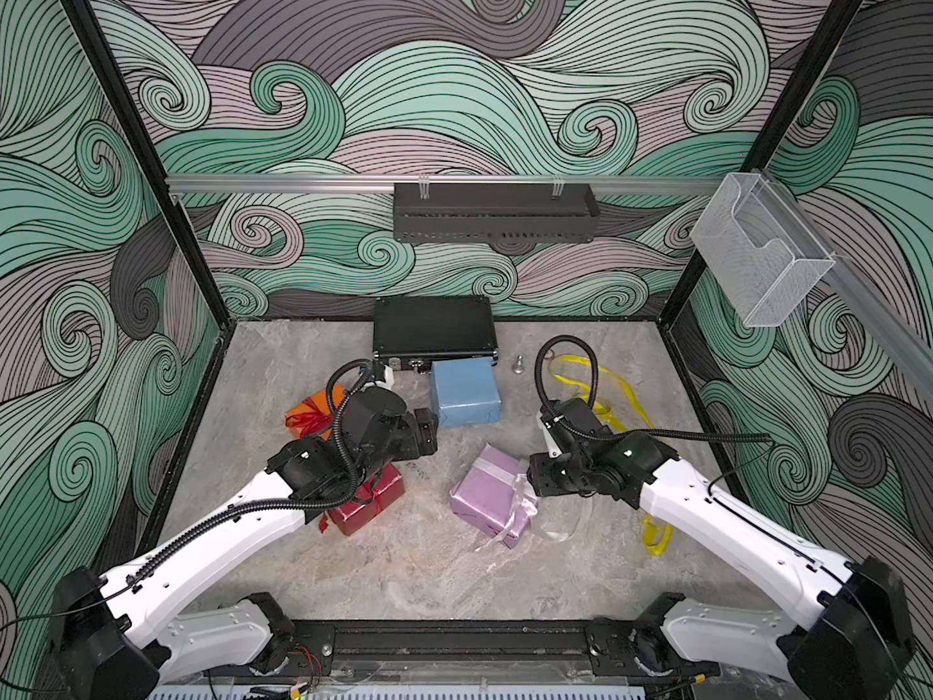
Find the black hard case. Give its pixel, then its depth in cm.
(410, 331), 116.2 cm
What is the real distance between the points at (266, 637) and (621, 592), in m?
0.585
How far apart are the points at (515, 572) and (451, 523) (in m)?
0.143
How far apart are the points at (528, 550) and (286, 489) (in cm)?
53.8
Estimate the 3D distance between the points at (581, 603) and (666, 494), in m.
0.399
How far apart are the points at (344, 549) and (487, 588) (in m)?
0.266
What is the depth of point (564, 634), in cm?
77.7
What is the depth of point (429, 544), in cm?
86.2
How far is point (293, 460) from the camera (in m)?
0.522
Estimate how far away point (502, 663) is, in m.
0.740
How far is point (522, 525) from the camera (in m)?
0.813
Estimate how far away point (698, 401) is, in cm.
113.5
